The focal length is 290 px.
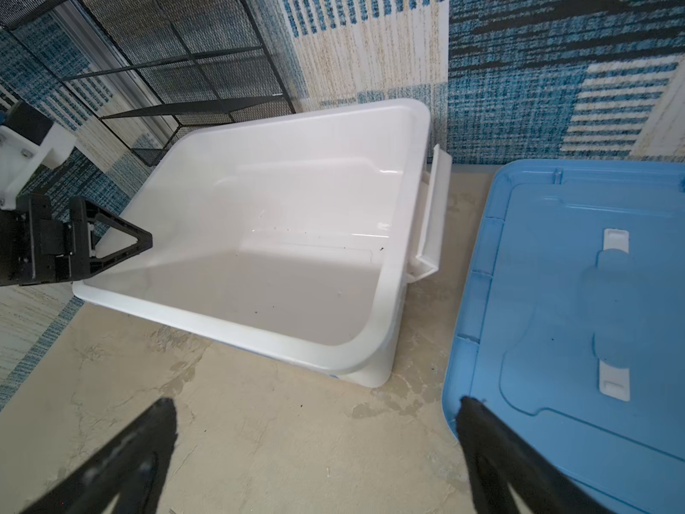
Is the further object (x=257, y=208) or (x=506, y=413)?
(x=257, y=208)

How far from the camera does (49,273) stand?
0.211 m

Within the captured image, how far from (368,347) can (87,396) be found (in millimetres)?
489

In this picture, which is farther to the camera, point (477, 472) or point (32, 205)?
point (32, 205)

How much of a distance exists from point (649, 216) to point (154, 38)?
74.5 cm

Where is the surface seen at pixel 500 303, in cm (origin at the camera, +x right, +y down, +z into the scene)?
(16.3, 4.5, 32.1)

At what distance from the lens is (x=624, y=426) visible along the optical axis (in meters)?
0.250

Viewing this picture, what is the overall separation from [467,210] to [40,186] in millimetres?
739

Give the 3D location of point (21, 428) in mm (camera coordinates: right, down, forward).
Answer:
(-496, 247, 405)

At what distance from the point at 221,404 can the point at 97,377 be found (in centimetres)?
24.3

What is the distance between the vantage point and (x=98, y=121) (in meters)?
0.558

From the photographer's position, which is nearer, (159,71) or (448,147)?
(448,147)

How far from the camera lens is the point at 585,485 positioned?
238 millimetres

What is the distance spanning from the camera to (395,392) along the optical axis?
0.305 meters

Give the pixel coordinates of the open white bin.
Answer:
(266, 331)

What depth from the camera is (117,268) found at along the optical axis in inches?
11.92

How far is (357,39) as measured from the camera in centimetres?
38.7

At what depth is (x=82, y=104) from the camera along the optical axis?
530mm
